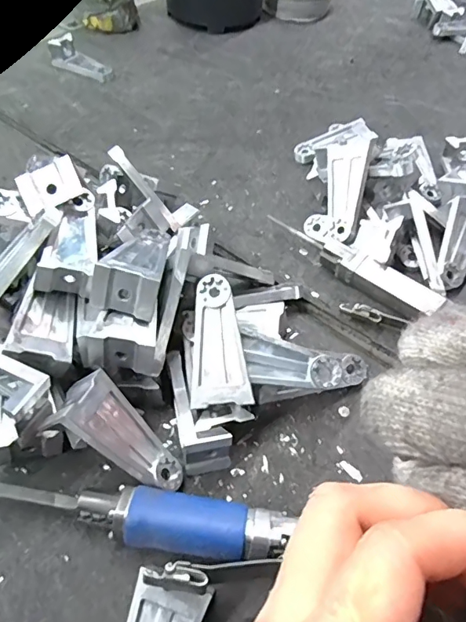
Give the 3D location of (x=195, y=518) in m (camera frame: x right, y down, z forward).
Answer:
(-0.023, 0.128, 0.295)

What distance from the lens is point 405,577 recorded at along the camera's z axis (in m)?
0.107

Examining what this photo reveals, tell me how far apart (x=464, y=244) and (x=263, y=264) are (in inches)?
7.88

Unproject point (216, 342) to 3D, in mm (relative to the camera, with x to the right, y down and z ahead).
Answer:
(-12, 23, 342)

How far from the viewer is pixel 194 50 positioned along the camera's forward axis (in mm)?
756

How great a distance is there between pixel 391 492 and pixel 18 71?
0.763m

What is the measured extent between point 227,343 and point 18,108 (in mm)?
477

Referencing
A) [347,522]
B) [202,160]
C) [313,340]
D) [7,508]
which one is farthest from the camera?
[202,160]

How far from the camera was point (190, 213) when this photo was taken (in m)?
0.447

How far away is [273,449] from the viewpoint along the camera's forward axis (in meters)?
0.356

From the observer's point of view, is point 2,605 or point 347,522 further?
point 2,605

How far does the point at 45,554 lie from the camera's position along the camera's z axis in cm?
30.9

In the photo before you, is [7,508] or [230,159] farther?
[230,159]

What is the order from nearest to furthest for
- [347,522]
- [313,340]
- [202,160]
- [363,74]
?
1. [347,522]
2. [313,340]
3. [202,160]
4. [363,74]

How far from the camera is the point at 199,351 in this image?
0.342 m

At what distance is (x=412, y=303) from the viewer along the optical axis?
1.346 feet

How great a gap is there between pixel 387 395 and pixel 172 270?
23.3 centimetres

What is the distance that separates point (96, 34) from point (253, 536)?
78.0 centimetres

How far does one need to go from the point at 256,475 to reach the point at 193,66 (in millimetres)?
619

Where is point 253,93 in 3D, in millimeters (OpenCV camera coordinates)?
(29, -306, 671)

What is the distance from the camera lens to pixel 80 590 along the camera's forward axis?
0.296 m

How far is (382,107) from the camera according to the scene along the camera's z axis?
0.668 meters
